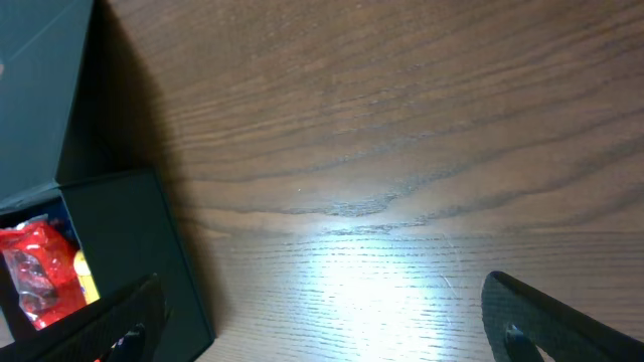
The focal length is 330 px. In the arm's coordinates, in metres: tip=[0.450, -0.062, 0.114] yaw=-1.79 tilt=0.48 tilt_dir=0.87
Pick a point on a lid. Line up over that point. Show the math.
Lid: at (43, 24)
Going straight down, the gripper lands at: (402, 197)
Error right in the picture ≈ -0.367 m
Error up in the picture ≈ 0.136 m
Picture right, in the arm's axes = (cos(yaw), sin(yaw)) = (cos(-1.79), sin(-1.79)) = (-0.217, -0.976)
Picture up, in the arm's axes = (-sin(yaw), cos(yaw)) = (0.976, -0.217)
Move = error right × picture right + error up × picture up = -0.367 × (-0.217, -0.976) + 0.136 × (0.976, -0.217) = (0.212, 0.329) m
New position = tip + move = (0.450, -0.062) + (0.212, 0.329) = (0.662, 0.267) m
Length of the move = √(0.212² + 0.329²) = 0.391 m
Already lined up (within 0.02 m)? 0.391 ≥ 0.02, so no
